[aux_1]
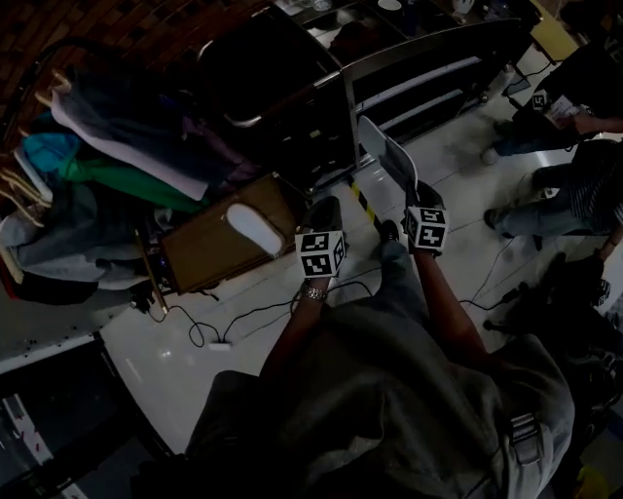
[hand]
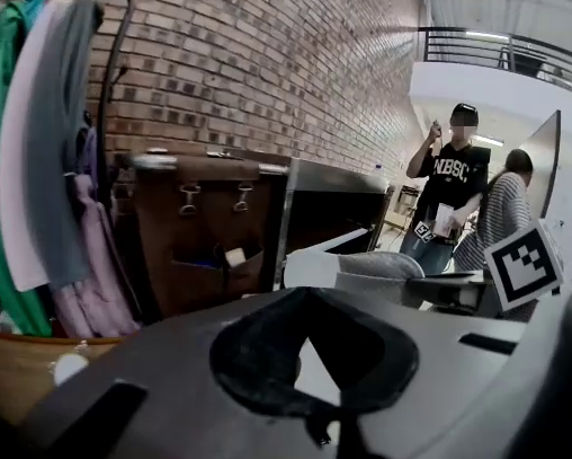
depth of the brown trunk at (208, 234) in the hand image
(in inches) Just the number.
13.6
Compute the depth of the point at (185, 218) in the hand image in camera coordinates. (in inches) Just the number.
11.9
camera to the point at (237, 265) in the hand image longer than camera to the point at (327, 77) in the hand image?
nope
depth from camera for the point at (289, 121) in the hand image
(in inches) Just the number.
34.2
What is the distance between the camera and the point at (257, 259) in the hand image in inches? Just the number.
15.5
